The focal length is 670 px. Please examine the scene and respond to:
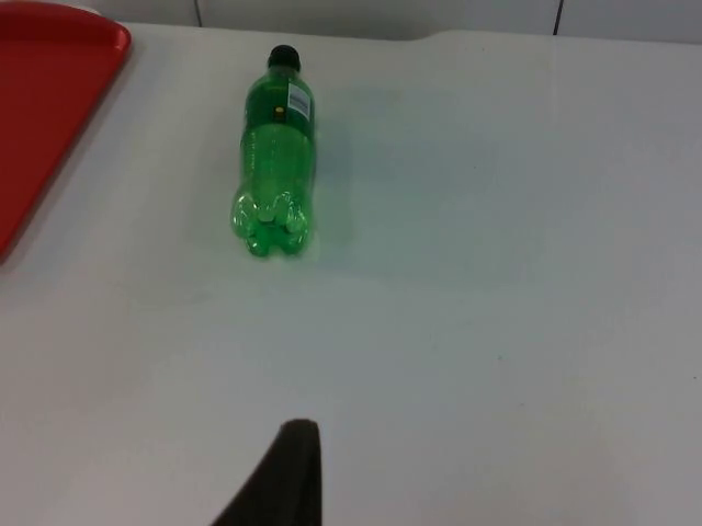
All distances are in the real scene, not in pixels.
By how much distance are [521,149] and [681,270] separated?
17.3cm

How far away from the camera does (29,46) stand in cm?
72.6

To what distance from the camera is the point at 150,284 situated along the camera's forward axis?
0.507 meters

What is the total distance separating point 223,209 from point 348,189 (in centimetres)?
10.7

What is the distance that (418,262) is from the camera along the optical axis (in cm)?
51.3

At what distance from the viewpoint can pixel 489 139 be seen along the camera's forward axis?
0.607 m

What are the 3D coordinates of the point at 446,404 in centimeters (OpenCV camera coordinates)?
(6.3, 8.0, 43.3)

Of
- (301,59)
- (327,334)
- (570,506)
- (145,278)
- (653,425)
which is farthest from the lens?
(301,59)

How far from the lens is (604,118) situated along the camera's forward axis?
621 millimetres

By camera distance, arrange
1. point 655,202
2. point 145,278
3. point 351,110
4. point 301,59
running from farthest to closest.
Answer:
point 301,59 > point 351,110 > point 655,202 > point 145,278

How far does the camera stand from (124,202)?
1.863ft

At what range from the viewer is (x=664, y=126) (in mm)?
611

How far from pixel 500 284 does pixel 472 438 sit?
13.0cm

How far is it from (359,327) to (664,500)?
21.6cm

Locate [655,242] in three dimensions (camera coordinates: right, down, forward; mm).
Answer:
(235, -30, 519)

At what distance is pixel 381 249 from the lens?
0.524m

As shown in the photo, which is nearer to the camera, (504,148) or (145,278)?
(145,278)

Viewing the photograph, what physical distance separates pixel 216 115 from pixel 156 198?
12.1cm

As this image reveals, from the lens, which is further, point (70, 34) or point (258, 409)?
point (70, 34)

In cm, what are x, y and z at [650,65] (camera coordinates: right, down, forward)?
(30.1, -21.7, 67.5)

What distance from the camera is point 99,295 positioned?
1.647 feet

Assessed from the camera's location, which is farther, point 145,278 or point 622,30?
point 622,30

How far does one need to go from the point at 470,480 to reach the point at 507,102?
1.271 ft
